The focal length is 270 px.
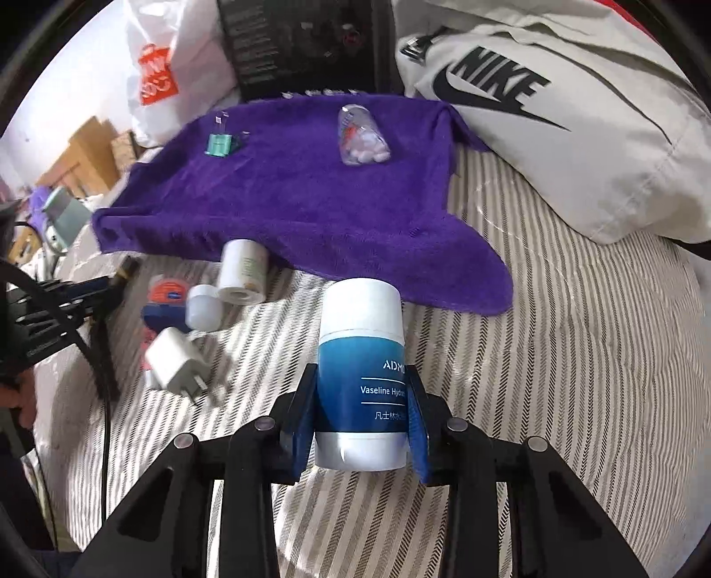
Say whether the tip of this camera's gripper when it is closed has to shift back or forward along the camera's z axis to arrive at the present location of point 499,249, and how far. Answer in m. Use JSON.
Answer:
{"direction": "forward", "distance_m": 0.037}

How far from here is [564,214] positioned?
17.0 centimetres

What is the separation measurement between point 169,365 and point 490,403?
0.557 ft

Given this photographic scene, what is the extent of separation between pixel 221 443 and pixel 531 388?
0.146 meters

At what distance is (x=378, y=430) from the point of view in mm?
87

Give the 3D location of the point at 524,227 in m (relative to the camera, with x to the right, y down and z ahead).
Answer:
(0.123, -0.057, 0.175)

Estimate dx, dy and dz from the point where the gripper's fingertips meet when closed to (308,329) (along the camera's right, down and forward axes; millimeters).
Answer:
(-31, -22, 20)

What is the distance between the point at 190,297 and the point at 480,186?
230 millimetres

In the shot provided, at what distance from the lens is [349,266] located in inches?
5.62

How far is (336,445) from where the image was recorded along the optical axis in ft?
0.283

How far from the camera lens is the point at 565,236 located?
169 mm

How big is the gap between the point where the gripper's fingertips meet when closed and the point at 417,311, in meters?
0.048

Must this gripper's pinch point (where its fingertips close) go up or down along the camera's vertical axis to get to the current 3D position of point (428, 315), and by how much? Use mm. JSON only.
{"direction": "up", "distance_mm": 30}

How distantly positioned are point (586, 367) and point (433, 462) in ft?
0.429

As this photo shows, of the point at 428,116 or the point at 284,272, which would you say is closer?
the point at 284,272

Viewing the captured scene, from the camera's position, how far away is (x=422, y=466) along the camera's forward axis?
0.221 ft

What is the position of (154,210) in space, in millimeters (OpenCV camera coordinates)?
(-221, -98, 218)

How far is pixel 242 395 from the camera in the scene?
0.133 meters

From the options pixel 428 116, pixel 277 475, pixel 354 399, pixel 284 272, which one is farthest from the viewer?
pixel 428 116

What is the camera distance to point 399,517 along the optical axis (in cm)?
9.9

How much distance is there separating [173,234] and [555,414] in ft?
0.887

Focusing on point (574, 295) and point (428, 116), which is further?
point (428, 116)

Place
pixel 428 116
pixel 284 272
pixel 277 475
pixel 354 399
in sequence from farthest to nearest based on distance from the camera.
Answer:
pixel 428 116 → pixel 284 272 → pixel 354 399 → pixel 277 475

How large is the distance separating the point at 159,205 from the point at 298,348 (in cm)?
23.7

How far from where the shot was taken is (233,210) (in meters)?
0.199

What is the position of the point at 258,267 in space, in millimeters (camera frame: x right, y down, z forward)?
(-58, -20, 147)

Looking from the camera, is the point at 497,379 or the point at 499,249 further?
the point at 499,249
